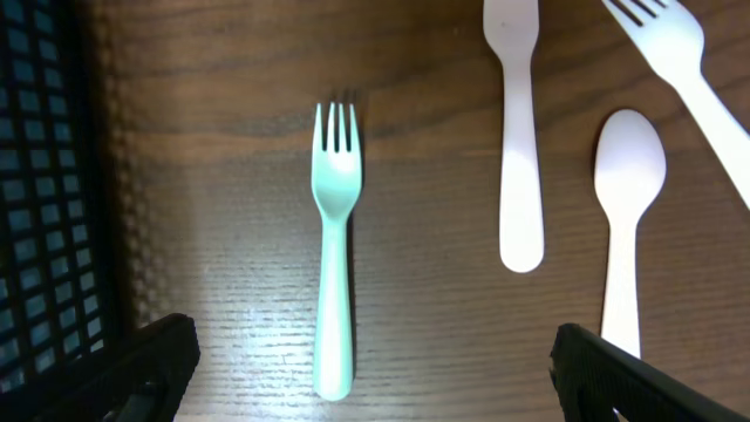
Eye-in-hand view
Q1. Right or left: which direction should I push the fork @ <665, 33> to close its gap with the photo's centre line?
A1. left

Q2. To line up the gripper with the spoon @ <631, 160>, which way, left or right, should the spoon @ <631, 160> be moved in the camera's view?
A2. left

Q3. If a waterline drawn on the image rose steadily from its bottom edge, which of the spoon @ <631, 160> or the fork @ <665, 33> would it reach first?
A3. the spoon

